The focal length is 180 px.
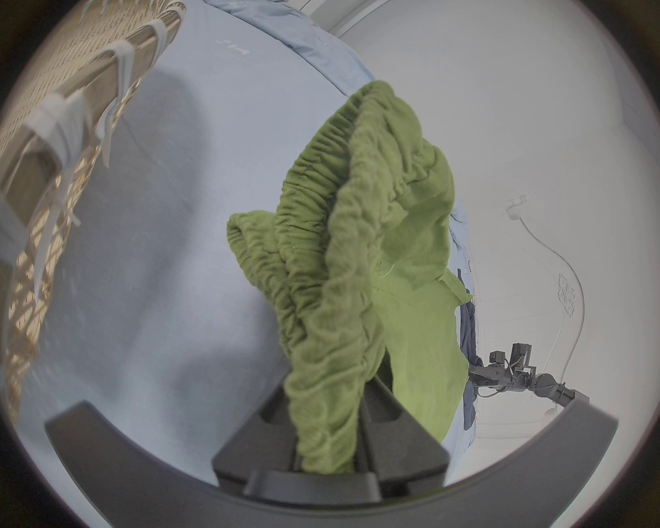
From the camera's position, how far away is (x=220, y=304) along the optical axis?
3.14 inches

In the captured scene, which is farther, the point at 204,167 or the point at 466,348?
the point at 466,348

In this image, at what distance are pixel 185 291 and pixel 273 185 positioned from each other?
90 millimetres

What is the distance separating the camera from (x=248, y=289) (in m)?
0.09

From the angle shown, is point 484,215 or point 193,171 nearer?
point 193,171

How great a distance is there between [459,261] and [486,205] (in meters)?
0.77

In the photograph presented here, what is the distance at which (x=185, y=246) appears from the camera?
0.241 feet

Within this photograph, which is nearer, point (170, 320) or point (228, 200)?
point (170, 320)

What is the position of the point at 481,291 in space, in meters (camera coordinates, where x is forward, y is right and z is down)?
(0.837, 0.891, 0.161)

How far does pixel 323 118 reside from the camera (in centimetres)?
20.1

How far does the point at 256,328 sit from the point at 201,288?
0.04 meters

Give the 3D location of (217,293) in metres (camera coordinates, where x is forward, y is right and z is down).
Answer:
(0.080, -0.057, 0.015)

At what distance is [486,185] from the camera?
3.562 feet

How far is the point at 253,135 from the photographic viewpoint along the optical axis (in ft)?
0.38

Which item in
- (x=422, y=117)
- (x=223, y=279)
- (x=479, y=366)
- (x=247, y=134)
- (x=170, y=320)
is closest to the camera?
(x=170, y=320)

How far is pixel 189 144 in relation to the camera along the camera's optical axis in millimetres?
80

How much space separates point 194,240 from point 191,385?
7.1 cm

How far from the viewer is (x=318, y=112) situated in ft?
0.64

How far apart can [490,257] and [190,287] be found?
52.54 inches

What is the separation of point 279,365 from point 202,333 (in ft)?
0.15

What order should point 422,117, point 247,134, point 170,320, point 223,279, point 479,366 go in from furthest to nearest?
1. point 422,117
2. point 479,366
3. point 247,134
4. point 223,279
5. point 170,320

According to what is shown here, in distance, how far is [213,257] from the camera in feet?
0.27

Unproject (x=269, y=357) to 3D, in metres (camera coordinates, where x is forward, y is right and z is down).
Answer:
(0.089, -0.034, 0.052)
